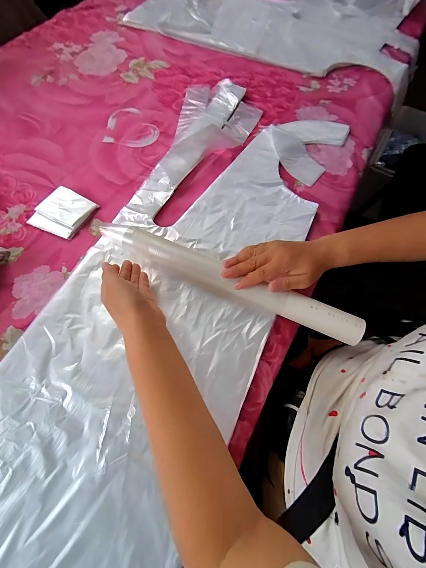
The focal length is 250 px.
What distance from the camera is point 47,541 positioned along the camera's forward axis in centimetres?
25.4

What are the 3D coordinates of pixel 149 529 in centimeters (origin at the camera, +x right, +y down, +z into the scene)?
(-6.5, 25.4, 25.8)

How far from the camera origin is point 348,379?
1.087 ft

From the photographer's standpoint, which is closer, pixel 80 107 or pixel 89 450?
pixel 89 450

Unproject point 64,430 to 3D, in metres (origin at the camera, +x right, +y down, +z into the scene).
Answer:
(-0.177, 0.174, 0.296)

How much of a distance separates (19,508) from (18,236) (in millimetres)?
365

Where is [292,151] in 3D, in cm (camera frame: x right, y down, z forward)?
(16.1, -26.7, 50.3)

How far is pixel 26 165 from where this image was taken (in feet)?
1.539

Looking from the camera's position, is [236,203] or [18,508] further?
[236,203]

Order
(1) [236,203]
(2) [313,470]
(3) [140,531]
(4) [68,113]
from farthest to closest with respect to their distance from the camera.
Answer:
(4) [68,113]
(1) [236,203]
(2) [313,470]
(3) [140,531]

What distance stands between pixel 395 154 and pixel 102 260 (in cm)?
130.7

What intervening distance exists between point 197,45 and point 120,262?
64.6 cm

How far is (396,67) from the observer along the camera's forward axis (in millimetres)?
629

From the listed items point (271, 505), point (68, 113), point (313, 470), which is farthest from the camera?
point (68, 113)

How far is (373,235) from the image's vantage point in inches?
13.36

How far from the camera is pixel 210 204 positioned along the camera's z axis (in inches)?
17.42

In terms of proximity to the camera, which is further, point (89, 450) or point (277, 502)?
point (277, 502)

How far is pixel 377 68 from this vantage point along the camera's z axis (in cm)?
63.1

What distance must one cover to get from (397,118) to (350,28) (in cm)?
65.9

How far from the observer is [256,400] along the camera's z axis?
328 mm

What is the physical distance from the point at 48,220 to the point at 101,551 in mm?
443

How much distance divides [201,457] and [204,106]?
0.627 m

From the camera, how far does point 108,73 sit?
0.598 meters
